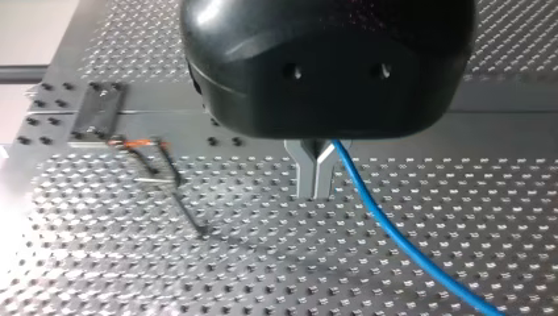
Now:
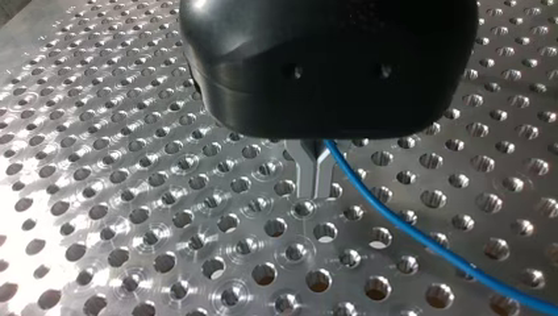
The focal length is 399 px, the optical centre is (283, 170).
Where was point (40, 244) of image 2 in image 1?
out of view
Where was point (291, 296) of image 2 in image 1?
out of view
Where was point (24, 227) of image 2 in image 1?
out of view
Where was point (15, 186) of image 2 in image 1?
out of view
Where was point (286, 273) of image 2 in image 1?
out of view
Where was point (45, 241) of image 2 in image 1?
out of view
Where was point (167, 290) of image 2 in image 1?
out of view
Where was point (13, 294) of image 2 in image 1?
out of view
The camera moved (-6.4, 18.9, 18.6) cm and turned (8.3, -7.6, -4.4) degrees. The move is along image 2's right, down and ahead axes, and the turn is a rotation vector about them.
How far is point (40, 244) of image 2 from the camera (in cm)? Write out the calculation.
Same point in image 1: out of view, so can't triangulate
Depth by eye: about 17.4 cm
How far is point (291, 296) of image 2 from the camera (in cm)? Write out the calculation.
Same point in image 1: out of view, so can't triangulate
Depth by eye: about 14.3 cm
